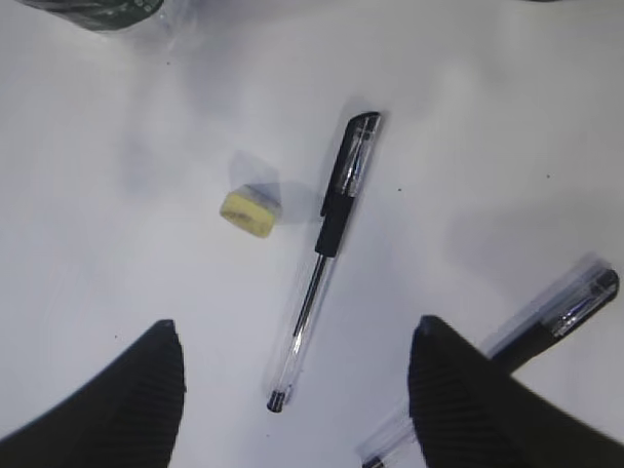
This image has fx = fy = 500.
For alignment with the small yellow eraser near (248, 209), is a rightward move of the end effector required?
No.
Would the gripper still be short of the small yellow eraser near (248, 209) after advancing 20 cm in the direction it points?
No.
